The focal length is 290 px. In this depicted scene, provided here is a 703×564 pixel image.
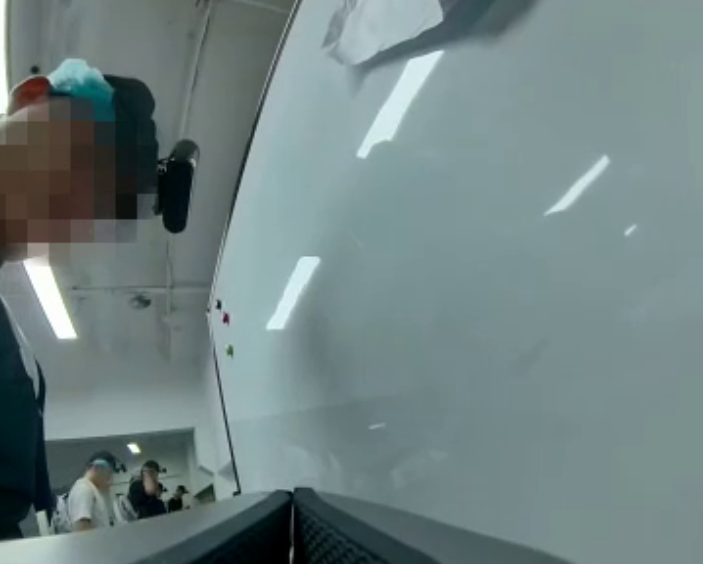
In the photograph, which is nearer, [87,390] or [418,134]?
[418,134]

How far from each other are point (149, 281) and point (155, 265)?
0.184m

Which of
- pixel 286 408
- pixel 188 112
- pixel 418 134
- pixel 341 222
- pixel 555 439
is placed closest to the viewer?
pixel 555 439

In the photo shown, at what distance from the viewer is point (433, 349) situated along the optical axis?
21.0cm

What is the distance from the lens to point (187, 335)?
114.49 inches

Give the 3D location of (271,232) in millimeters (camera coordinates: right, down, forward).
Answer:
(-126, -83, 468)

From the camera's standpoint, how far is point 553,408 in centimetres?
13.9

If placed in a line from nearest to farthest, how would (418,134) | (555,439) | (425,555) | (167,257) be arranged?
(425,555), (555,439), (418,134), (167,257)

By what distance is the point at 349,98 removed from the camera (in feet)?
1.009

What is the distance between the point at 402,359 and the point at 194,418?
349.7 centimetres

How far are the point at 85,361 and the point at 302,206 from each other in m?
3.602

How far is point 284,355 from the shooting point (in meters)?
0.408

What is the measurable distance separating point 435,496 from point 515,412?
95 mm

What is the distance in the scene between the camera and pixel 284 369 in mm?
407

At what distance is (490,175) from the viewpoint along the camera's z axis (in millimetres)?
184

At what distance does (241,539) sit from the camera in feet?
0.200

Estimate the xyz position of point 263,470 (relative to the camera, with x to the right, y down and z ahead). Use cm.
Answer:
(-16.6, 36.7, 48.3)

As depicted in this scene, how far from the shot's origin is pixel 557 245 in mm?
150

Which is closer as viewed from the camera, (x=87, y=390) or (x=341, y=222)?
(x=341, y=222)

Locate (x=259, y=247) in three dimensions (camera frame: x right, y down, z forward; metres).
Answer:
(-0.159, -0.064, 0.509)

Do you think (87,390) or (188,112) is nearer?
(188,112)

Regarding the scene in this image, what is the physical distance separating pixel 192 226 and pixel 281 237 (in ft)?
6.963

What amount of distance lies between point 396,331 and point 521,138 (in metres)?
0.161
